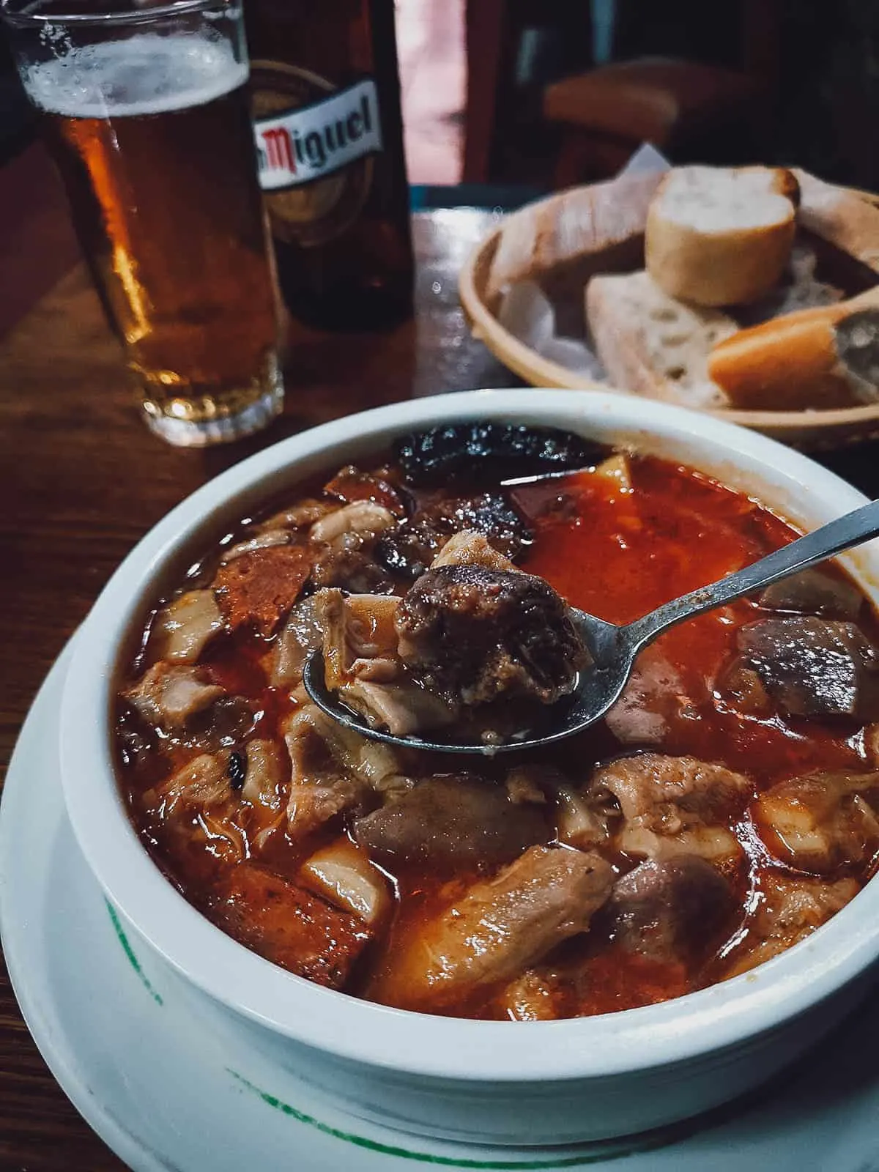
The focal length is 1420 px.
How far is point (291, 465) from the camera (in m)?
0.385
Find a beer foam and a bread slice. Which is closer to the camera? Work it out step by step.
Beer foam: at (135, 78), depth ≈ 42.0 cm
Bread slice: at (570, 228), depth ≈ 50.9 cm
Comparison: 42.0 < 50.9
Closer: beer foam
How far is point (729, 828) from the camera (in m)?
0.325
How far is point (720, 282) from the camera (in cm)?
48.6
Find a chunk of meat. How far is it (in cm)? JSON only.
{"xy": [497, 929], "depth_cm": 30.6}
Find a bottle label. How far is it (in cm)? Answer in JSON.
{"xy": [312, 150], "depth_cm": 47.5}
